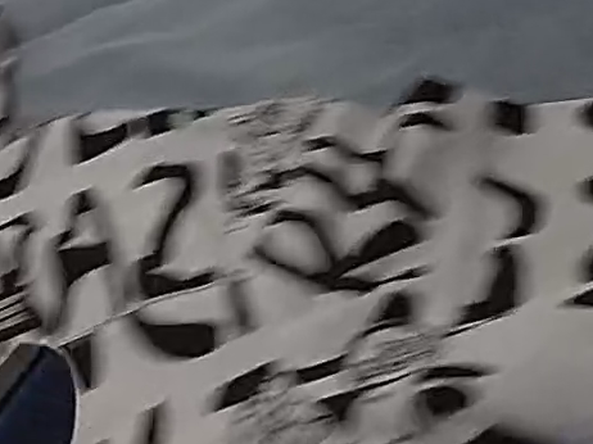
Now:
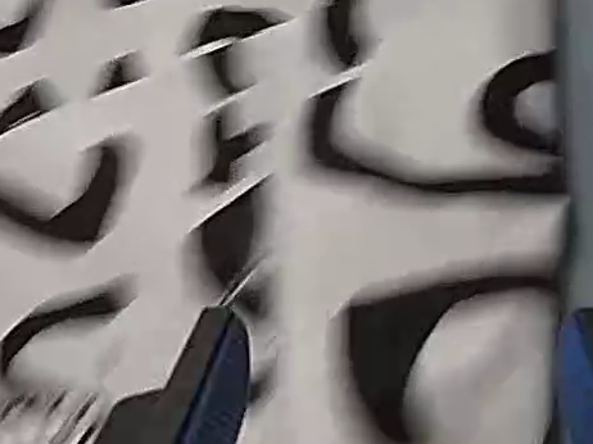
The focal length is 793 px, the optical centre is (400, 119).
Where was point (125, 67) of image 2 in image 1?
[86, 198]
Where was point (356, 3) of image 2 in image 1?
[247, 157]
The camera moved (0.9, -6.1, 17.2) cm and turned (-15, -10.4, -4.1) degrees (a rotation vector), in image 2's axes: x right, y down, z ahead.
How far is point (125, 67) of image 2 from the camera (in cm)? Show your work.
Match in image 1: (86, 198)
Lens distortion: too large to triangulate
Depth ~ 29.0 cm
